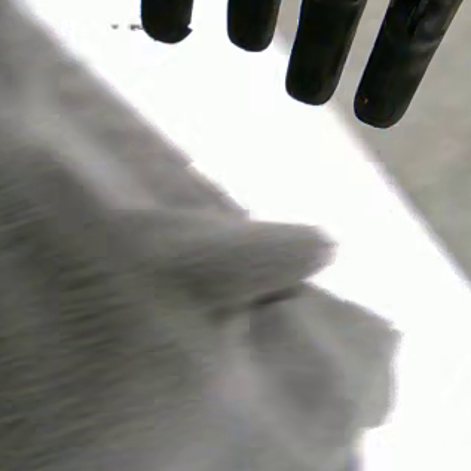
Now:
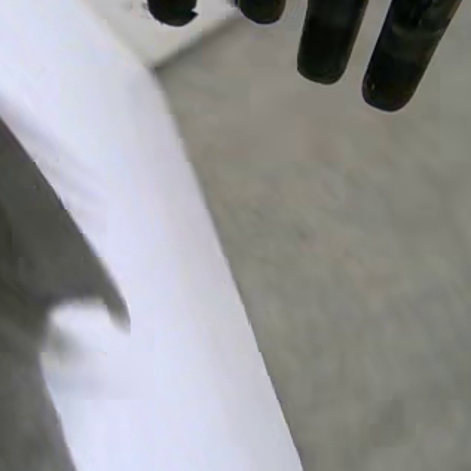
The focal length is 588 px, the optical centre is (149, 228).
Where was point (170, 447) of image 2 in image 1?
[273, 201]
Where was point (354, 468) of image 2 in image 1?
[462, 195]
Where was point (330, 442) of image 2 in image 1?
[434, 180]
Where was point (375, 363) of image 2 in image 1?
[460, 93]
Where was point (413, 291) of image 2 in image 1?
out of view
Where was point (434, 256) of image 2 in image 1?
out of view
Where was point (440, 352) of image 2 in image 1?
out of view
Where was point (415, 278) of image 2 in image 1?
out of view
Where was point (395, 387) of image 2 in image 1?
out of view
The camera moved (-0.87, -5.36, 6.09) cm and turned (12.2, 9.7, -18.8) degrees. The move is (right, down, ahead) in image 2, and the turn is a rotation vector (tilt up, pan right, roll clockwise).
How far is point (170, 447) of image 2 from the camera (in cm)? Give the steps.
Match in image 1: (273, 201)
Lens distortion: small
With the camera's turn undone = (273, 201) rotated by (-12.2, -9.7, 18.8) degrees = (156, 350)
Parallax in y = 350 - 447 = -97 px
Pixels from centre = 350 - 228 = 122 px
Depth = (focal length * move down - pixels from centre * move ahead) / parallax = (588 * (-5.36) - 122 * 6.09) / (-97) = (-3151.68 - 742.98) / (-97) = -3894.66 / (-97) = 40.2 cm
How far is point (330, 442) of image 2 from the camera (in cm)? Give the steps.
Match in image 1: (434, 180)
Lens distortion: small
With the camera's turn undone = (434, 180) rotated by (-12.2, -9.7, 18.8) degrees = (305, 378)
Parallax in y = 378 - 442 = -64 px
Pixels from centre = 378 - 228 = 150 px
Depth = (focal length * move down - pixels from centre * move ahead) / parallax = (588 * (-5.36) - 150 * 6.09) / (-64) = (-3151.68 - 913.5) / (-64) = -4065.18 / (-64) = 63.5 cm
